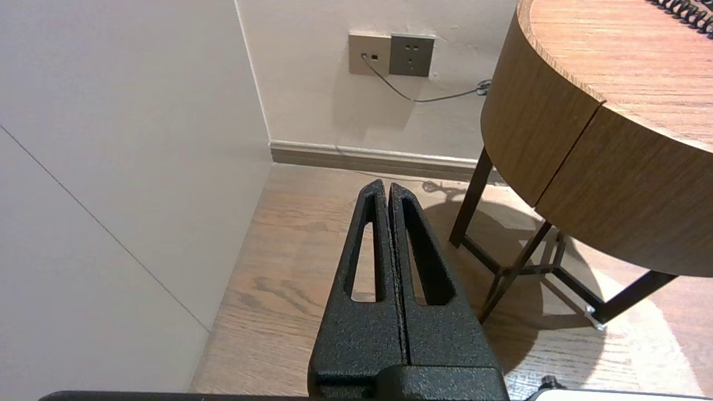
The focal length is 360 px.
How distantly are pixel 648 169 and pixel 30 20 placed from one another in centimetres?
55.3

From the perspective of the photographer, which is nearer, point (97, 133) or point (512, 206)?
point (97, 133)

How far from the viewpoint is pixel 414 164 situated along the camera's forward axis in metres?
0.975

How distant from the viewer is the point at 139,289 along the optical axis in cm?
51.0

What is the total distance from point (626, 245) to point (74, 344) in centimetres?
60.2

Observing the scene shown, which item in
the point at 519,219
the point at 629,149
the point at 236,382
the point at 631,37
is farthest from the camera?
the point at 519,219

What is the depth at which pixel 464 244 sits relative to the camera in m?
0.861

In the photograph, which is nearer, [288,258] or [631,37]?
[631,37]

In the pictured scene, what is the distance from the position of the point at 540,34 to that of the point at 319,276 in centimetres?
61.2

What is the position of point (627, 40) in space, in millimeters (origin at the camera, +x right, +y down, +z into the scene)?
(282, -169, 377)

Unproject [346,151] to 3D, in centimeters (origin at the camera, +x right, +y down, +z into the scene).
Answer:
(-2.8, -13.9, 97.4)

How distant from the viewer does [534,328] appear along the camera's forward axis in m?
0.771

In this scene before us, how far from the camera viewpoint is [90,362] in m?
0.434

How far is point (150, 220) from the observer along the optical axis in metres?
0.519

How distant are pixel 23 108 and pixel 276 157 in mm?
688

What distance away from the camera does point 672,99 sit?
12.48 inches

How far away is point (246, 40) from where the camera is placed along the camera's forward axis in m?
0.759

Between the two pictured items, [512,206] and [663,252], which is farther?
[512,206]

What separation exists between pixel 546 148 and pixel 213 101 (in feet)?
1.819

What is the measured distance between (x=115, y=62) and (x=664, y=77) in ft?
1.908

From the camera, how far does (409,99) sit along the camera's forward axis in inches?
32.41

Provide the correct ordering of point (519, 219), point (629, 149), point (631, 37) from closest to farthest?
point (629, 149) < point (631, 37) < point (519, 219)

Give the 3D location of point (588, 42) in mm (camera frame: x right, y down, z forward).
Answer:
(238, -165, 372)
